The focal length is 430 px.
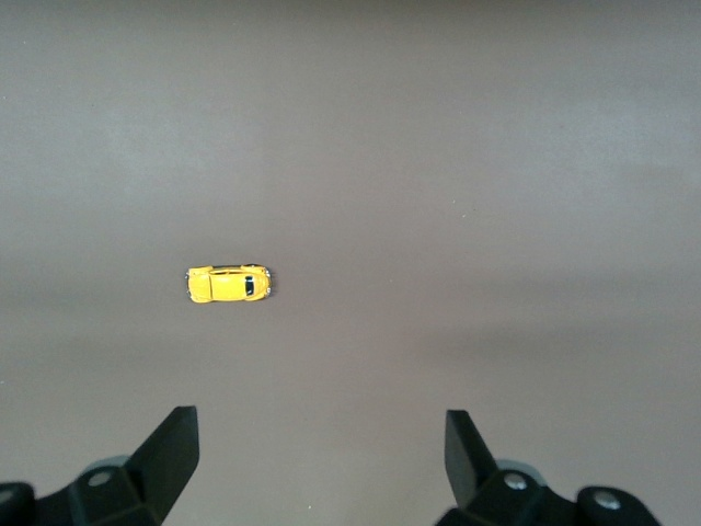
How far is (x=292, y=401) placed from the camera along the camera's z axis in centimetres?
59.6

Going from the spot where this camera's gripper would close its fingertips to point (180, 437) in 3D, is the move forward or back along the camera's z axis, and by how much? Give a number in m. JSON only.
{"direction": "back", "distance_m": 0.028}

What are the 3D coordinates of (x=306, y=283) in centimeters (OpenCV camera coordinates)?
(-6.3, 2.5, 56.9)

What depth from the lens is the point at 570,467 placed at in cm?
61.1

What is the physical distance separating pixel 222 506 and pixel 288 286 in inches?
13.80

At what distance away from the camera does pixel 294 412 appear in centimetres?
59.9

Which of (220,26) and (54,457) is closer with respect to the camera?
(220,26)

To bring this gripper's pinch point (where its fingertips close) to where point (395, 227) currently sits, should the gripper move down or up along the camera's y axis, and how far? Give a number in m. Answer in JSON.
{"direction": "up", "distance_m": 0.109}

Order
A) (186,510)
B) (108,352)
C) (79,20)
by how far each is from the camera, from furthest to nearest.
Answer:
1. (186,510)
2. (108,352)
3. (79,20)

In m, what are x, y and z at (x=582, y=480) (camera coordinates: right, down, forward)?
(0.335, 0.316, 0.614)

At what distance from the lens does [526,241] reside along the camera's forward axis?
559 millimetres

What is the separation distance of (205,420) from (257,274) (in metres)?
0.232

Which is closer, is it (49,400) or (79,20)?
(79,20)

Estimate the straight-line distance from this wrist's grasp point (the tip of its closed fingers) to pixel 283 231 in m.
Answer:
0.416

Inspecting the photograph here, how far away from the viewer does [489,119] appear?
0.535 metres

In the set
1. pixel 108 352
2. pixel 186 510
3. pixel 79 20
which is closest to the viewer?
pixel 79 20

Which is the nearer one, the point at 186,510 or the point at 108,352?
the point at 108,352

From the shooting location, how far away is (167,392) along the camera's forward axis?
0.595m

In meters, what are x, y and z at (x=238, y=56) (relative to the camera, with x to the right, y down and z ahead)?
(-0.142, -0.258, 0.522)

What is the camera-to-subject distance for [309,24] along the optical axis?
516mm

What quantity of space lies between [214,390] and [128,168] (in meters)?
0.320

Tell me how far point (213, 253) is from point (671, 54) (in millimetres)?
634

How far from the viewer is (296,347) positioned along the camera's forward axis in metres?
0.584

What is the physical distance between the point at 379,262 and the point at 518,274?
0.187m

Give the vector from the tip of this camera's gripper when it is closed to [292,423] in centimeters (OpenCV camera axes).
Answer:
(-7.5, 16.6, 43.8)

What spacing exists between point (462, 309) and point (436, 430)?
7.08 inches

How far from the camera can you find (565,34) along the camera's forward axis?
1.699 ft
